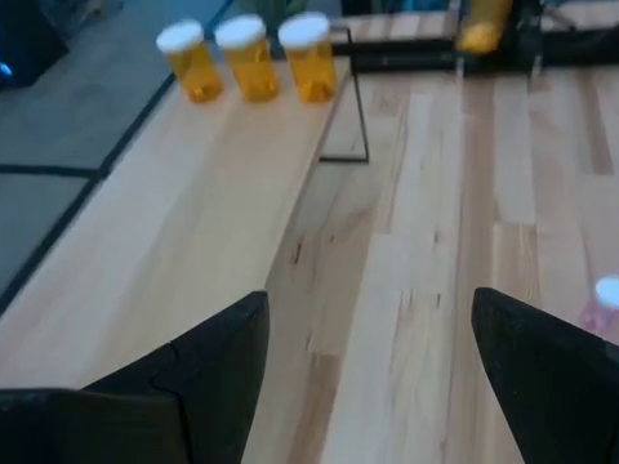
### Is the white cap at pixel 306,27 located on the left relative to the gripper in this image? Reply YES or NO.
YES

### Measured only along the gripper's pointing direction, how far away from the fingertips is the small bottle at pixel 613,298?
About 0.189 m

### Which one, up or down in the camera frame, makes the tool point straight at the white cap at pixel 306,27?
Up

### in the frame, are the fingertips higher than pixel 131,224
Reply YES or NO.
NO

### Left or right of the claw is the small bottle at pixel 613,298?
Right

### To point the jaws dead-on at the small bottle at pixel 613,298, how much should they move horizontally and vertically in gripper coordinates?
Right: 0.207 m, down: 0.099 m

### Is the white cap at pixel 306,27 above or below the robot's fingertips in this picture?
Above

